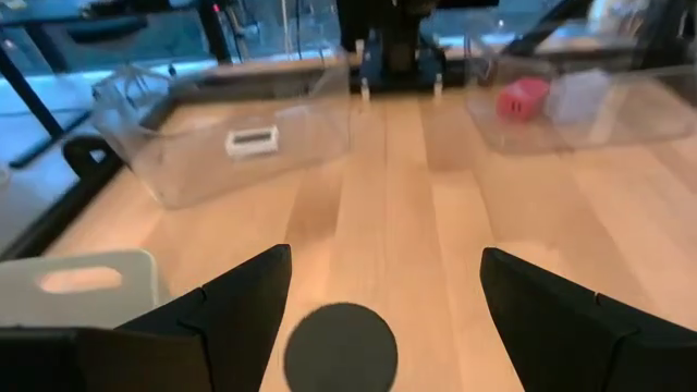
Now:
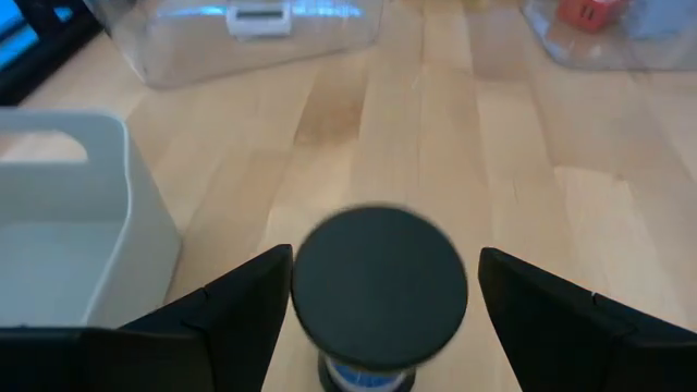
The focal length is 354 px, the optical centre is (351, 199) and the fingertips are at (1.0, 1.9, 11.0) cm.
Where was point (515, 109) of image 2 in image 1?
[464, 194]
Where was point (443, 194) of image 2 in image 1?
[407, 274]
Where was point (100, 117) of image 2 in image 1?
[134, 253]
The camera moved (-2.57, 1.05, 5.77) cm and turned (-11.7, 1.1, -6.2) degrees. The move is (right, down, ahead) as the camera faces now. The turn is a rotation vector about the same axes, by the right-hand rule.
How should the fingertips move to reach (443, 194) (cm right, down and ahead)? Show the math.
In image 1: (407, 274)
Lens distortion: small
Corrected for the turn = (407, 274) rotated by (11.7, -1.1, 6.2) degrees = (394, 206)
Shift in x = 394 - 443 = -49 px
Pixels from centre = 394 - 351 = 43 px
Depth = (focal length × move right - pixels from centre × move ahead) / shift = (354 × (-2.57) - 43 × 5.77) / (-49) = (-909.78 - 248.11) / (-49) = -1157.89 / (-49) = 23.6 cm
Right of the camera = (x - centre x) × depth / focal length = (443 - 351) × 23.6 / 354 = 6.1 cm
Down from the camera = (y - centre y) × depth / focal length = (194 - 199) × 23.6 / 354 = -0.3 cm
Offset = (right, down, depth) - fingertips = (6.1, -0.3, 23.6) - (1.0, 1.9, 11.0) = (5.1, -2.2, 12.6) cm
Between the fingers? no
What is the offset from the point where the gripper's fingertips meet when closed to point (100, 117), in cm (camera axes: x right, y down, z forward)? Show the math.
In image 1: (134, 253)
Lens distortion: small
Corrected for the turn = (134, 253) rotated by (11.7, -1.1, 6.2) degrees = (125, 156)
Shift in y = 156 - 117 = 39 px
Pixels from centre = 156 - 199 = -43 px
Depth = (focal length × move down - pixels from centre × move ahead) / shift = (354 × 1.05 - (-43) × 5.77) / 39 = (371.7 - (-248.11)) / 39 = 619.81 / 39 = 15.9 cm
Right of the camera ≈ -11.4 cm
Down from the camera ≈ -3.8 cm
Offset = (right, down, depth) - fingertips = (-11.4, -3.8, 15.9) - (1.0, 1.9, 11.0) = (-12.4, -5.7, 4.9) cm
Between the fingers? no
